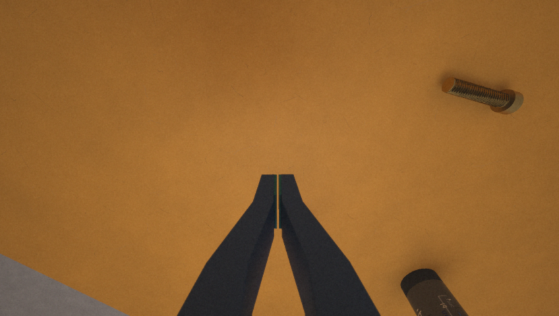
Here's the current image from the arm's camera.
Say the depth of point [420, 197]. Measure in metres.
about 0.238 metres
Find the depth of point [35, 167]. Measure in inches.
about 7.8 inches
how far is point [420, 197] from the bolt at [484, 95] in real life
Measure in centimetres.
about 10.6 centimetres
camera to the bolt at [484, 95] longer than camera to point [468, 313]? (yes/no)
no
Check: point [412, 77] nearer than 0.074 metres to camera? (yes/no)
no
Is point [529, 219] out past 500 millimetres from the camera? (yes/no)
no
